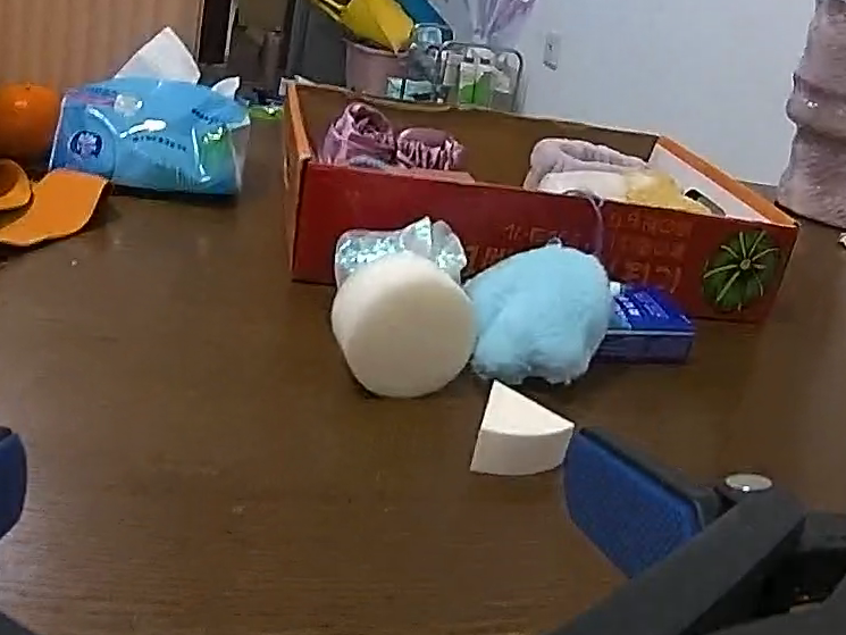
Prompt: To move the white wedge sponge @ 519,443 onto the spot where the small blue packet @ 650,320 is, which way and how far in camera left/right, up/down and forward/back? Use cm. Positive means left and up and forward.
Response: (-10.0, 3.5, 10.6)

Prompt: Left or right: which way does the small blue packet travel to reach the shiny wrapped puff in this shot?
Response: left

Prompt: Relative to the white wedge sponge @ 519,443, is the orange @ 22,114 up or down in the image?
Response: up

